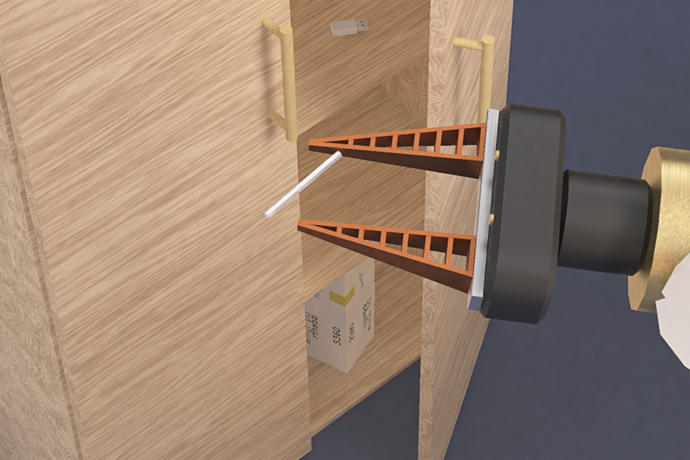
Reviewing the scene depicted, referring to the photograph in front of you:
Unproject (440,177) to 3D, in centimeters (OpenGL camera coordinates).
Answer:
(8.7, 4.8, -170.7)

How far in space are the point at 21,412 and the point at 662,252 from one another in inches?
48.08

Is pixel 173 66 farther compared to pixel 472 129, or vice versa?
pixel 173 66

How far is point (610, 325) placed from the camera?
90.07 inches

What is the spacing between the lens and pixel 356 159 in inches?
83.35

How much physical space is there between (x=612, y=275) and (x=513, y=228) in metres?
1.523

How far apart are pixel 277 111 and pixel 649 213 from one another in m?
0.904

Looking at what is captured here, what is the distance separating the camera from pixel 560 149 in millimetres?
861

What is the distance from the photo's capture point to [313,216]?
2.063 meters

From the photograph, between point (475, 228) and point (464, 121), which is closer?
point (475, 228)

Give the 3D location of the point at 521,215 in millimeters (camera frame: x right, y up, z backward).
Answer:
(79, 7, -842)

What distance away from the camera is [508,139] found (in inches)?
33.90

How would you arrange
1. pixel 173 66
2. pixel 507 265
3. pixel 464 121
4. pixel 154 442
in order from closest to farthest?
pixel 507 265 < pixel 173 66 < pixel 464 121 < pixel 154 442

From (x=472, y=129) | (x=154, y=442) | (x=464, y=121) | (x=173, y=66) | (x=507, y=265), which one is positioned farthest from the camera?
(x=154, y=442)

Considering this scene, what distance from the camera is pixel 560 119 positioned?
0.870 meters

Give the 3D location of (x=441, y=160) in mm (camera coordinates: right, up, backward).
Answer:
(45, 32, -879)

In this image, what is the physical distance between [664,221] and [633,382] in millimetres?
1424

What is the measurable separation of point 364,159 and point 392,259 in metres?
0.056

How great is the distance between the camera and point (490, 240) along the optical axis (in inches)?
33.32

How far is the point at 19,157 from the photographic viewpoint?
5.044 ft

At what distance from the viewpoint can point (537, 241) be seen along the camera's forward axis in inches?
32.92

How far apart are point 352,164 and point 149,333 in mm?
407
